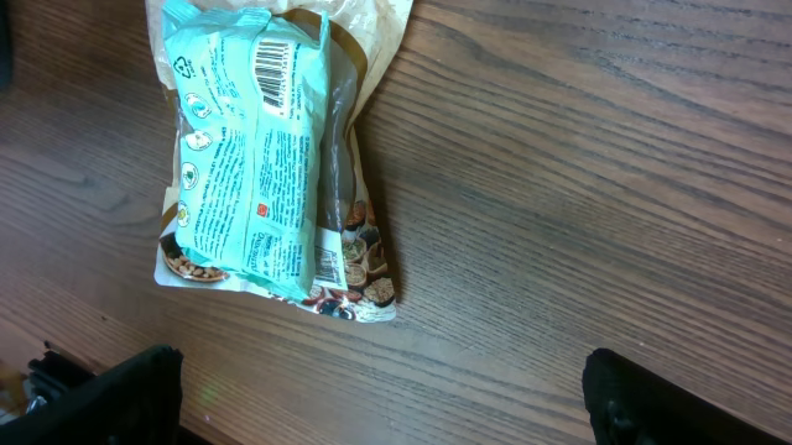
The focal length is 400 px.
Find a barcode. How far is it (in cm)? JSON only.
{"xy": [274, 51], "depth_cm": 15.0}
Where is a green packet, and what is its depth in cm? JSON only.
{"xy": [251, 66], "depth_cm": 15.4}
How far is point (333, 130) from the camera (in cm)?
17.0
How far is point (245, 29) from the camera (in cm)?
15.8
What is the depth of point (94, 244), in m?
0.312
